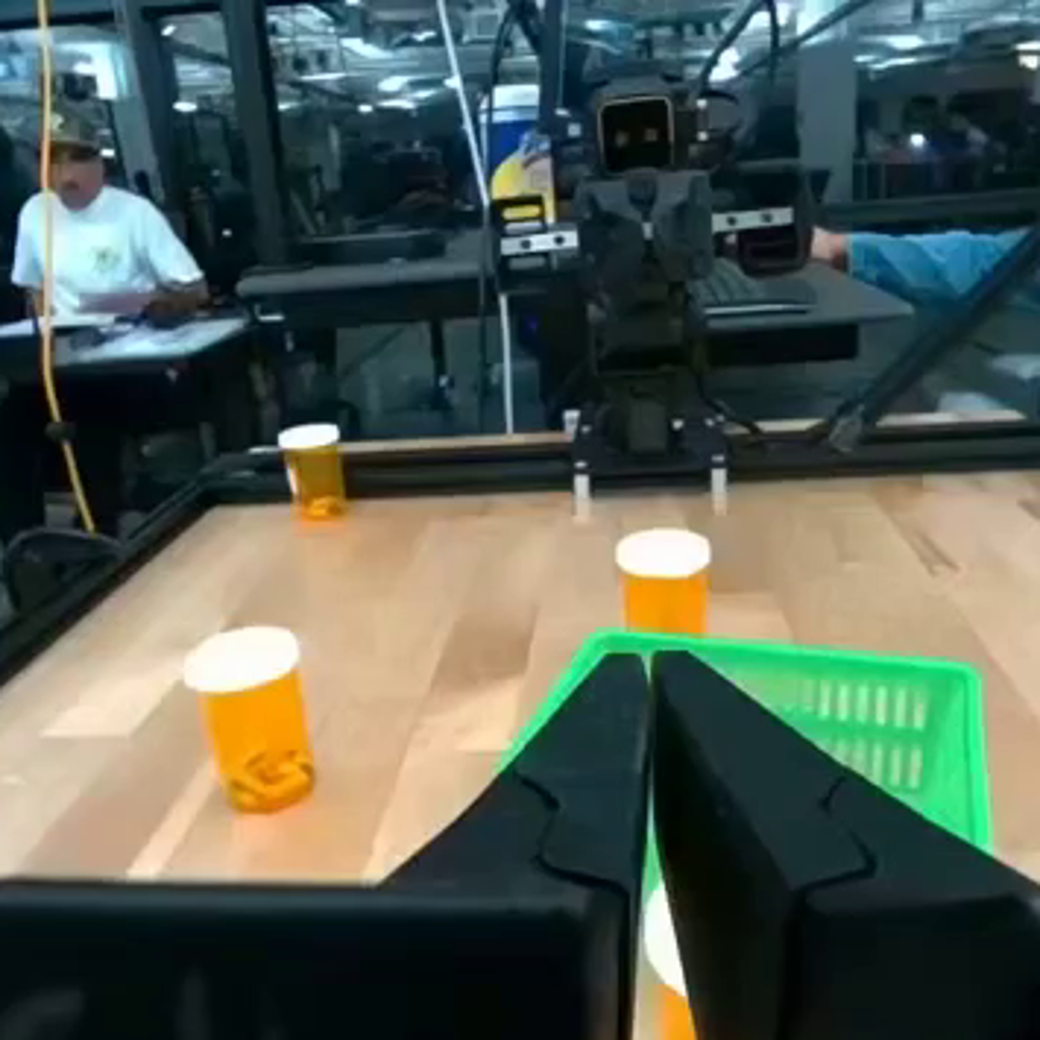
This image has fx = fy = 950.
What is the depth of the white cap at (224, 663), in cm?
36.4
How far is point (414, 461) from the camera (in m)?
0.804
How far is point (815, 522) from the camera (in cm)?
65.7
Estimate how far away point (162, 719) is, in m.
0.469
